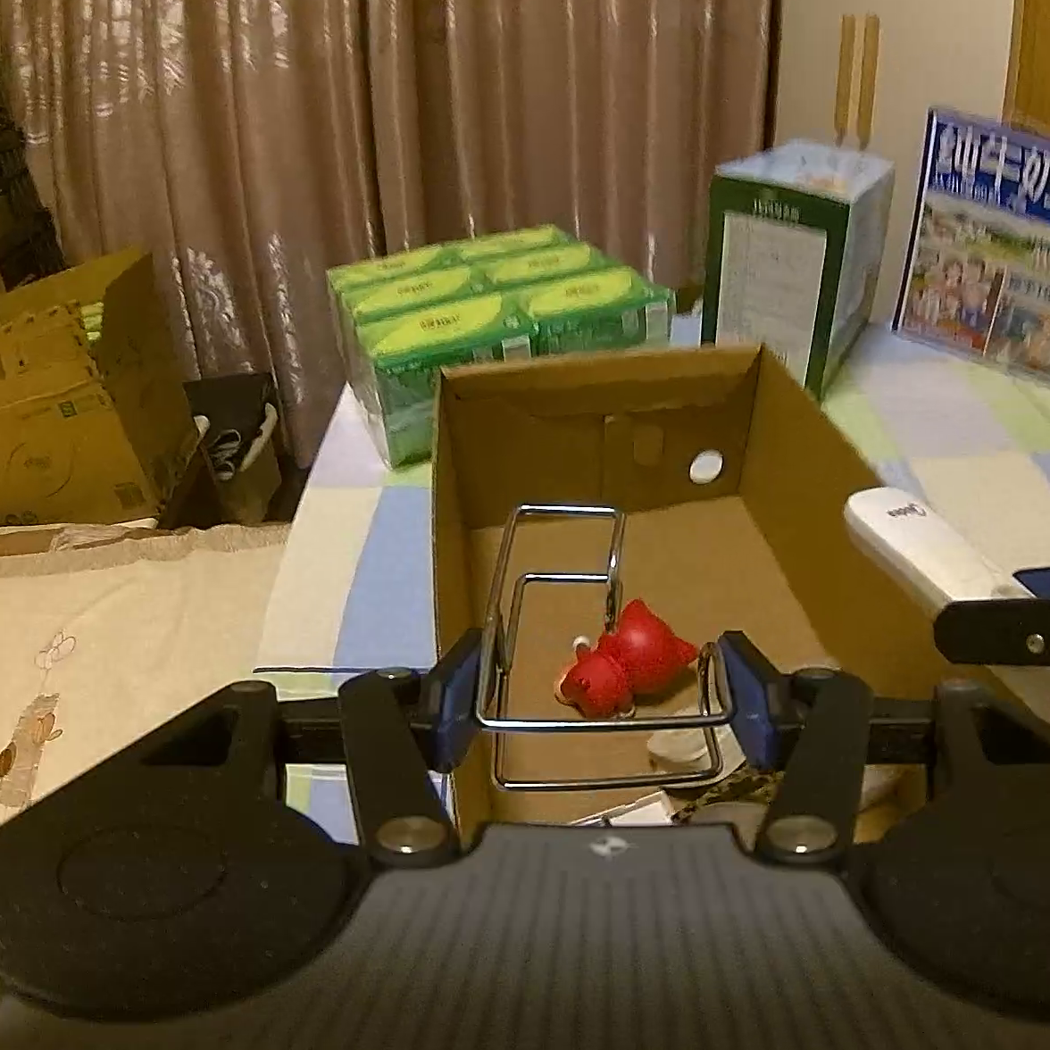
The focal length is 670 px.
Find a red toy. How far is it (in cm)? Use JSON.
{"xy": [632, 661], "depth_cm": 33.6}
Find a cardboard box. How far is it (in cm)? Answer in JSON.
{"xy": [751, 552], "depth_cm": 44.9}
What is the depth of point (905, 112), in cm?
82.1
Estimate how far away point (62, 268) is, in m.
1.23
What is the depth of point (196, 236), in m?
1.28
